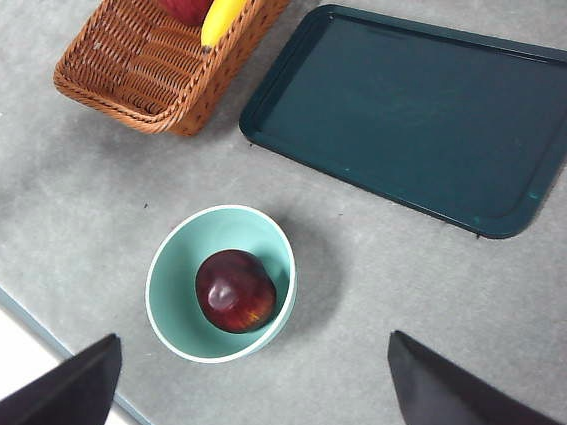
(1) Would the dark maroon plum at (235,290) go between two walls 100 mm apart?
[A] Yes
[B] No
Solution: A
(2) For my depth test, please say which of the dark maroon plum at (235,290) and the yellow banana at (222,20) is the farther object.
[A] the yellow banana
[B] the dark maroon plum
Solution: A
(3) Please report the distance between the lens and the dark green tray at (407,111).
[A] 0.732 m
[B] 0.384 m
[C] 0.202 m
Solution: B
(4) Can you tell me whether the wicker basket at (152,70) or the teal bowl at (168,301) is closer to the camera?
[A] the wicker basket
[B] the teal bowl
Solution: B
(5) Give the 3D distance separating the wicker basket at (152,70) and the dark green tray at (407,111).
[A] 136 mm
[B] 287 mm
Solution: B
